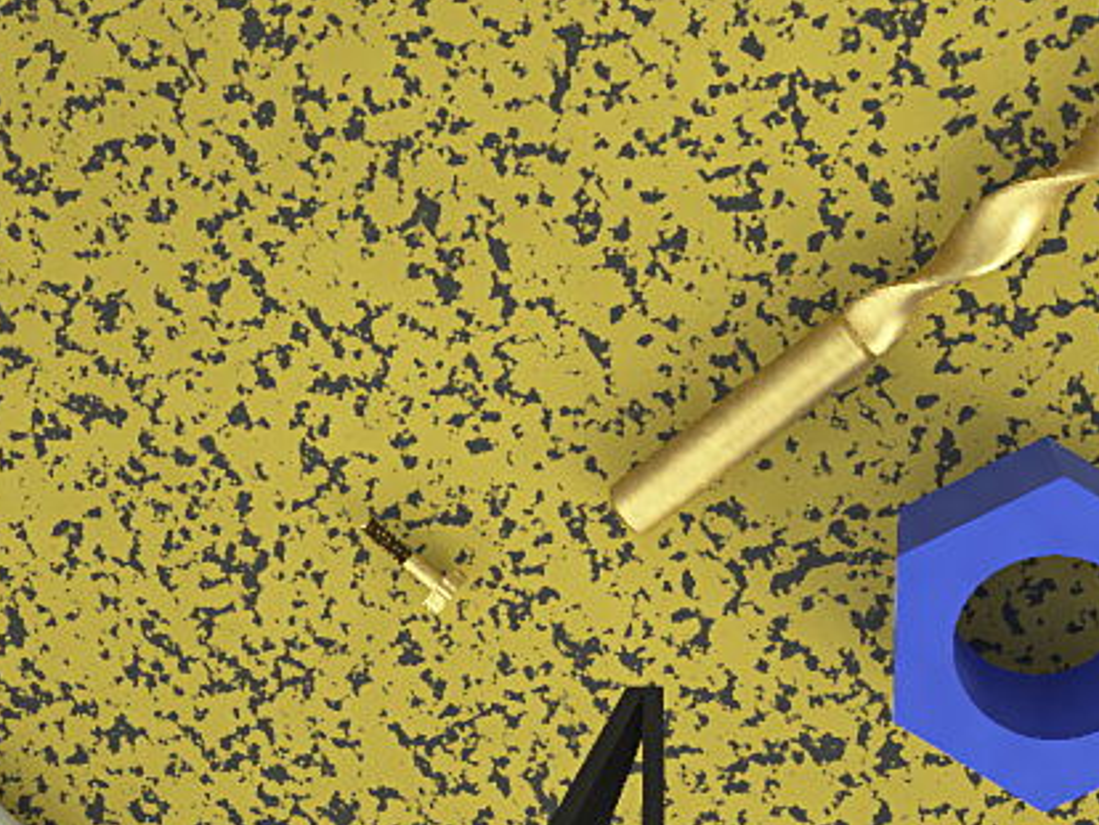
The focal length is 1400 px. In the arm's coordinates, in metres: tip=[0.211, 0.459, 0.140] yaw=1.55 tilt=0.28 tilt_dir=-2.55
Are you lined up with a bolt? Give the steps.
Bolt: pixel (418, 566)
Going straight down, the gripper lands at: (964, 559)
Gap right in the picture ~ -0.076 m
Gap up in the picture ~ -0.012 m
Picture right, in the arm's axes = (cos(yaw), sin(yaw)) = (cos(1.55), sin(1.55)) = (0.021, 1.000)
Picture up, in the arm's axes = (-sin(yaw), cos(yaw)) = (-1.000, 0.021)
Move = gap right * picture right + gap up * picture up = -0.076 * (0.021, 1.000) + (-0.012) * (-1.000, 0.021) = (0.010, -0.076) m
Target = tip + move = (0.211, 0.459) + (0.010, -0.076) = (0.221, 0.383) m
Length of the move = sqrt(0.010**2 + (-0.076)**2) = 0.077 m
Lined up (within 0.02 m)? 0.077 >= 0.02, so no
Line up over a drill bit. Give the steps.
Drill bit: pixel (893, 309)
Going straight down, the gripper lands at: (964, 559)
Gap right in the picture ~ -0.010 m
Gap up in the picture ~ 0.029 m
Picture right, in the arm's axes = (cos(yaw), sin(yaw)) = (cos(1.55), sin(1.55)) = (0.021, 1.000)
Picture up, in the arm's axes = (-sin(yaw), cos(yaw)) = (-1.000, 0.021)
Move = gap right * picture right + gap up * picture up = -0.010 * (0.021, 1.000) + 0.029 * (-1.000, 0.021) = (-0.029, -0.009) m
Target = tip + move = (0.211, 0.459) + (-0.029, -0.009) = (0.182, 0.450) m
Length of the move = sqrt((-0.029)**2 + (-0.009)**2) = 0.030 m
Lined up to begin with (within 0.02 m)? 0.030 >= 0.02, so no
